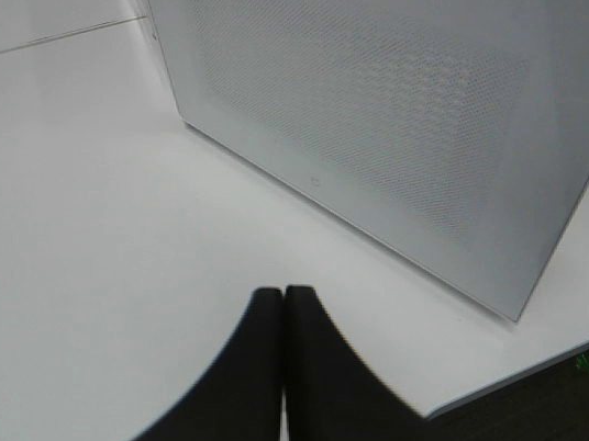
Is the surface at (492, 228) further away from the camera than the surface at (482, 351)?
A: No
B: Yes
A
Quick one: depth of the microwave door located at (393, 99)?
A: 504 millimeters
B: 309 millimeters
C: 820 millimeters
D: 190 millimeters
B
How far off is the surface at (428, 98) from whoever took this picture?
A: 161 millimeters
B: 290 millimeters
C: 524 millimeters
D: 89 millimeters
B
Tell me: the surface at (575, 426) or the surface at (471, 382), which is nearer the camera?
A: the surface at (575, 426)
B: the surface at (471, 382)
B
